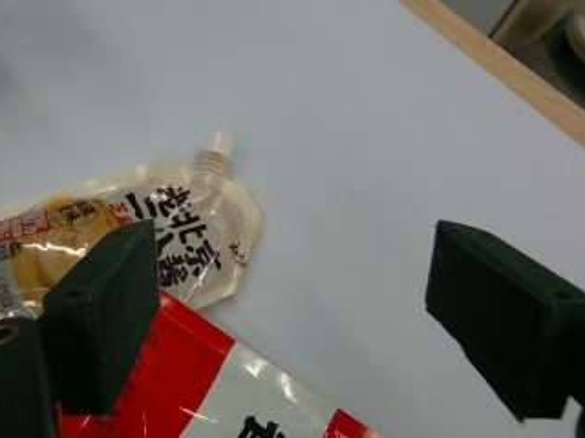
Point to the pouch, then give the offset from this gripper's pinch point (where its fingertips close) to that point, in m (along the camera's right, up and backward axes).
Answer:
[77,232], offset (-0.103, 0.000, -0.071)

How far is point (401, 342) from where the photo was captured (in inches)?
8.55

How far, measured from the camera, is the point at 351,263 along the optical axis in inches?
9.24

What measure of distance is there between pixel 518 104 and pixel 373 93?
0.133 m

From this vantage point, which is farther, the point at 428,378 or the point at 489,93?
the point at 489,93

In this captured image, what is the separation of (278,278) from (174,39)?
0.208 m

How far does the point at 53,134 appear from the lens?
23.1 centimetres

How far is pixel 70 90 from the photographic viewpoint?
0.822 feet

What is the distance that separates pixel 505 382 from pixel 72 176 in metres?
0.226

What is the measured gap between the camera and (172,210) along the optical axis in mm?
214

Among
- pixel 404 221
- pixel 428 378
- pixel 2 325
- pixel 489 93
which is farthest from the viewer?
pixel 489 93

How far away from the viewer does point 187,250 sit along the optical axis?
0.665 feet

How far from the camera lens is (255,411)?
0.568ft

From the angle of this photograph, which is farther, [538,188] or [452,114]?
[452,114]

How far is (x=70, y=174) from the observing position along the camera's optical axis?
0.220 meters

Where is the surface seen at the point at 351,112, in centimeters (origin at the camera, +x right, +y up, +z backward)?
(4.4, 8.0, -30.2)

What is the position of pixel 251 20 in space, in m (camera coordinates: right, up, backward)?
(-0.035, 0.167, -0.332)

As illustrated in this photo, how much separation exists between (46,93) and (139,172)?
9.0 centimetres
